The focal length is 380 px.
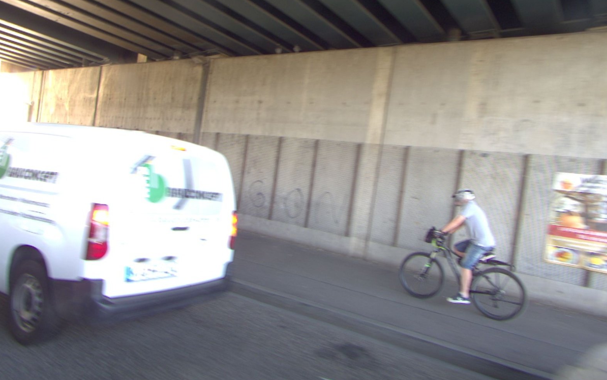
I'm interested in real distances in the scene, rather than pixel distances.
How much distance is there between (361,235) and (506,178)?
9.81 feet

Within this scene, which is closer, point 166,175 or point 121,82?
point 166,175

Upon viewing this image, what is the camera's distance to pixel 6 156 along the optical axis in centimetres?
357

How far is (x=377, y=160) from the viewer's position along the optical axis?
327 inches

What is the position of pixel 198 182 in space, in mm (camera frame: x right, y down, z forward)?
(-1015, -69, 3652)

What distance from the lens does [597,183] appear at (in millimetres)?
6328

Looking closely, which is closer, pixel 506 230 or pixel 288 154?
pixel 506 230

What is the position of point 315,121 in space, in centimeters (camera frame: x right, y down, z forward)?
(29, -155, 908)

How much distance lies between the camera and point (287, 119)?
31.1 ft

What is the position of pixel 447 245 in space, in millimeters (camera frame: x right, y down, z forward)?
(2175, 807, 5877)

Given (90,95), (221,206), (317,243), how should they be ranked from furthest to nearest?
1. (90,95)
2. (317,243)
3. (221,206)

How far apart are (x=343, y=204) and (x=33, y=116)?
14904 mm

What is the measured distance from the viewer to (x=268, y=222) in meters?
9.57

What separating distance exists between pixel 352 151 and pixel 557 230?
4.03 m

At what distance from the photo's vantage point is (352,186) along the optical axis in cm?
851

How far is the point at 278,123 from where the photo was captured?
378 inches

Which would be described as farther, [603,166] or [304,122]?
[304,122]

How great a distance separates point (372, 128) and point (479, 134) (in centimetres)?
214

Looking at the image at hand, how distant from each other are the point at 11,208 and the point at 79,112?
509 inches

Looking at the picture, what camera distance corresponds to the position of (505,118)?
23.3 feet

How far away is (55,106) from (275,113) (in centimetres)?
1093

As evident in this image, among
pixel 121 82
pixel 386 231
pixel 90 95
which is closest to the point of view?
pixel 386 231

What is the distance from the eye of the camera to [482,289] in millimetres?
5444
